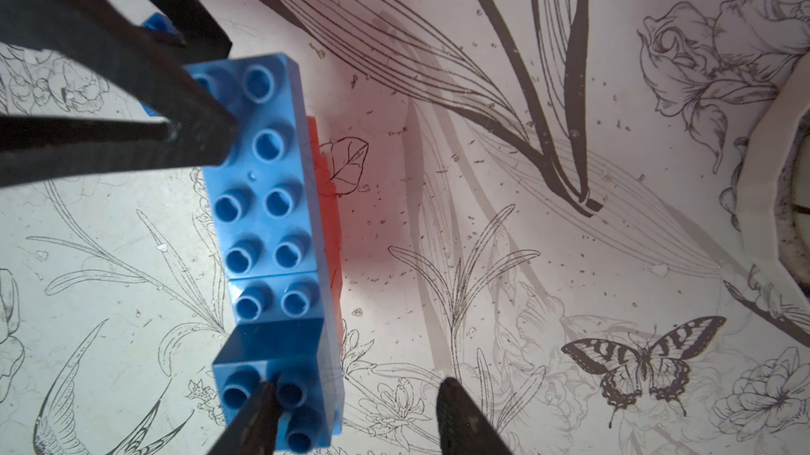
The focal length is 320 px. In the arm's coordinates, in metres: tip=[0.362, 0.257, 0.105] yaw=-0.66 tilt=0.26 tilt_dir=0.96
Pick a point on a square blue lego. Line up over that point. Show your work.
Square blue lego: pixel (282, 351)
Where the gripper would land: (363, 271)
Error right in the picture ~ -0.023 m
Error up in the picture ~ 0.012 m (as if seen from straight overhead; perspective puts the point's pixel below the landing spot)
Picture right, in the arm's axes = (cos(yaw), sin(yaw)) = (cos(-0.66), sin(-0.66)) = (0.790, -0.613)
Picture up, in the arm's axes = (-sin(yaw), cos(yaw)) = (0.613, 0.790)
Move = error right * picture right + error up * picture up = -0.023 * (0.790, -0.613) + 0.012 * (0.613, 0.790) = (-0.011, 0.024) m
Goal = tip + move = (0.362, 0.257) + (-0.011, 0.024) = (0.351, 0.281) m
Length of the move = sqrt((-0.011)**2 + 0.024**2) = 0.026 m
Lined up already (within 0.02 m)? 0.026 >= 0.02, so no
